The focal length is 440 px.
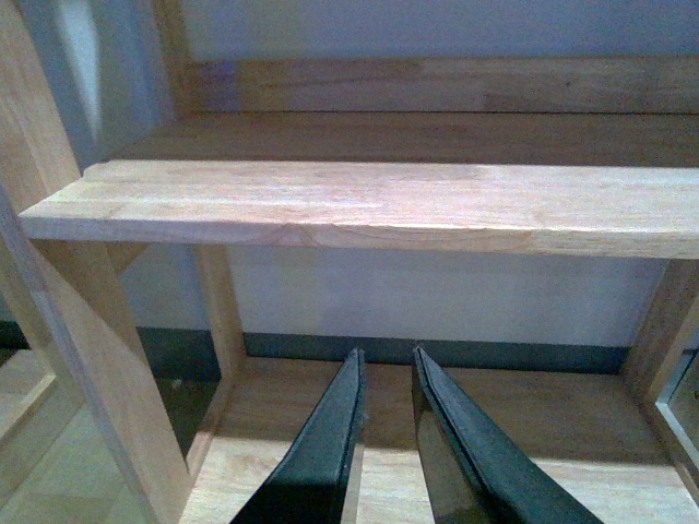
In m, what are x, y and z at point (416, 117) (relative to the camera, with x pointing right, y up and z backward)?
(0.074, 0.164, -0.475)

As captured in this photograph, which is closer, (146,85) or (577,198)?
(577,198)

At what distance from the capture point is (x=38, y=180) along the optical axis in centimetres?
29.2

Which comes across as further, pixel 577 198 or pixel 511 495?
pixel 577 198

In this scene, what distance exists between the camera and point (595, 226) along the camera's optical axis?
9.89 inches

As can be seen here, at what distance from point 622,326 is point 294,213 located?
0.586 metres

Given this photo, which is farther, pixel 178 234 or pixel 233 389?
pixel 233 389

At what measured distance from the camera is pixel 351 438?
7.1cm

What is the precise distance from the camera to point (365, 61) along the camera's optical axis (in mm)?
477

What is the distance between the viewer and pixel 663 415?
60.9cm

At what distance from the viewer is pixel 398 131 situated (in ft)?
1.405

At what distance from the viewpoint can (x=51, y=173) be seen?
0.995 feet

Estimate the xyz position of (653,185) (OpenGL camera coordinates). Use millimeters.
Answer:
(214, 58, -303)

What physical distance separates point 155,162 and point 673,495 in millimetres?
695

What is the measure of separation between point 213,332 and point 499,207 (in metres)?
0.503

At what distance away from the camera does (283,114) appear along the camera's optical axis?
50.1 cm

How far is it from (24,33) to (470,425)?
352 mm

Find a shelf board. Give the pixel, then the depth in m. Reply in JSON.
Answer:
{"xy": [360, 201], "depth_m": 0.286}
